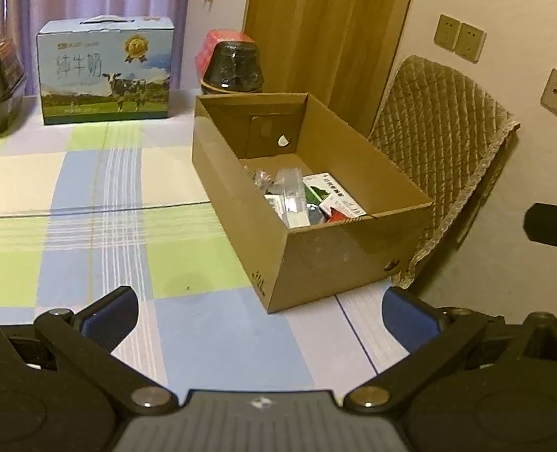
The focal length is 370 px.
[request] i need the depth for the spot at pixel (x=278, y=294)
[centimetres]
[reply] 41.0 centimetres
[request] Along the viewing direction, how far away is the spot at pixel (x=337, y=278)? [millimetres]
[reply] 442 millimetres
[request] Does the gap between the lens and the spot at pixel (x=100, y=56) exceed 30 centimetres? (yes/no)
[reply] Yes
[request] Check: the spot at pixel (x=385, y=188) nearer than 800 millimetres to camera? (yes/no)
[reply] Yes
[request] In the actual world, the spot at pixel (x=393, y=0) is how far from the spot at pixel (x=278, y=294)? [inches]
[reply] 37.3 inches
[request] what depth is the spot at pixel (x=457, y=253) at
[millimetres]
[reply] 947 millimetres
